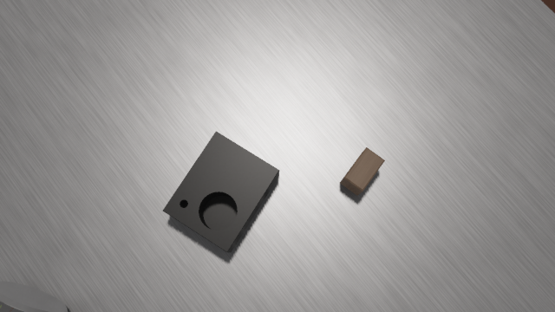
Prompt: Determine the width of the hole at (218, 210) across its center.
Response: 43 mm

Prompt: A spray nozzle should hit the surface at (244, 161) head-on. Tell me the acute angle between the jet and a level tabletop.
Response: 90 deg

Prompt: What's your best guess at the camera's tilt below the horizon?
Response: 78 deg

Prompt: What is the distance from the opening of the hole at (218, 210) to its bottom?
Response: 35 mm

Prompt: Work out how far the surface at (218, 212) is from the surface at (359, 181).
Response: 168 mm

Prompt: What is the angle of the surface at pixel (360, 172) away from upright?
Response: 90 deg

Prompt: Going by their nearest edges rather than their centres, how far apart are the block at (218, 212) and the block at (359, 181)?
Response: 73 mm

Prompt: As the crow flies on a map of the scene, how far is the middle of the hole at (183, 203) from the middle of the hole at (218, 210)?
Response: 39 mm

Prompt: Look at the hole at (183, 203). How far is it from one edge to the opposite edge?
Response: 9 mm

